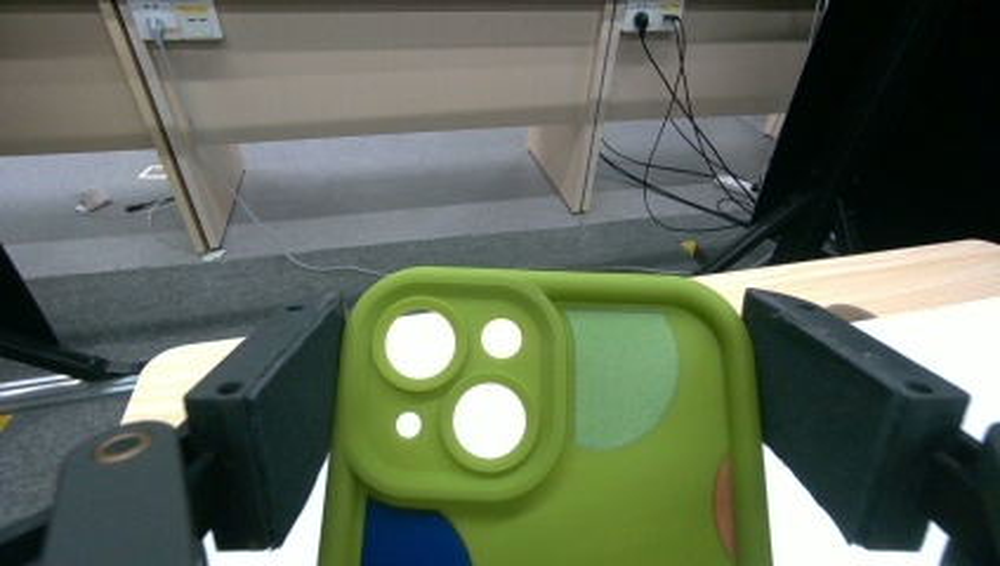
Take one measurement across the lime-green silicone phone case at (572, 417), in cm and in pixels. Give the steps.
Physical span ~ 7.3 cm
Edges: (335, 414), (757, 420)
Span in the image = sqrt((757 - 335)**2 + (420 - 414)**2) = 422 px
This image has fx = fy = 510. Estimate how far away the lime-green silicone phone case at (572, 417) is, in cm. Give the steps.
Depth = focal length * physical span / span in the image = 510 * 7.3 / 422 = 8.8 cm
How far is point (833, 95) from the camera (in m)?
1.151
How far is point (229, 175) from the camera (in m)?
1.727
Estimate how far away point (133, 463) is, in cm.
5.7
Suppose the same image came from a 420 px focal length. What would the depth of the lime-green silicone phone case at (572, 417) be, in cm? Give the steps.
Depth = focal length * physical span / span in the image = 420 * 7.3 / 422 = 7.3 cm
